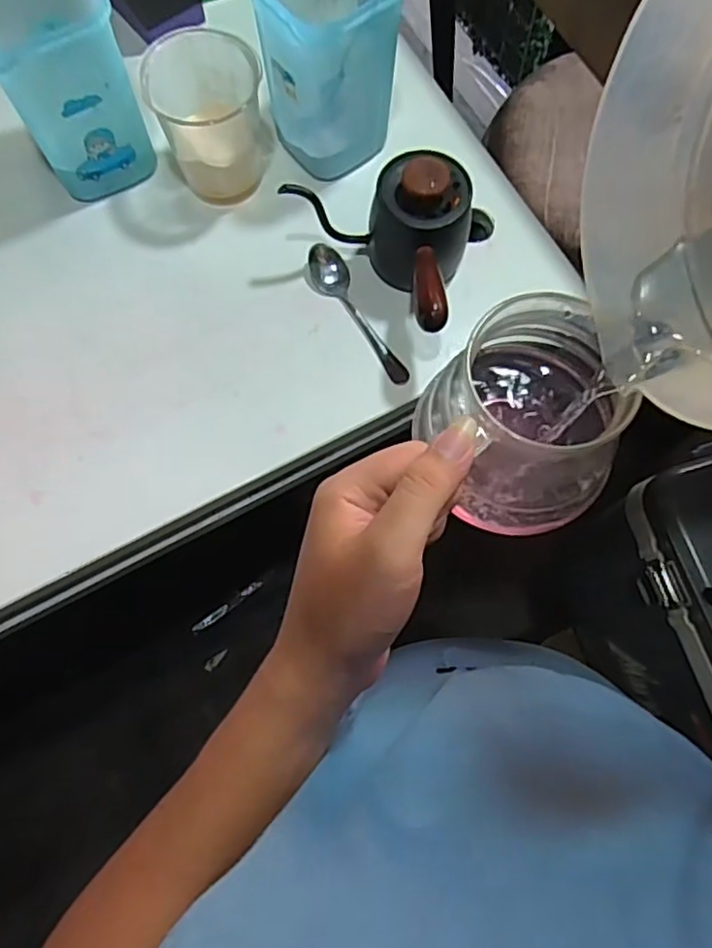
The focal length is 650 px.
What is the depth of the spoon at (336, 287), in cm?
52.8
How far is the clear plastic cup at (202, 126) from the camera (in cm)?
52.8
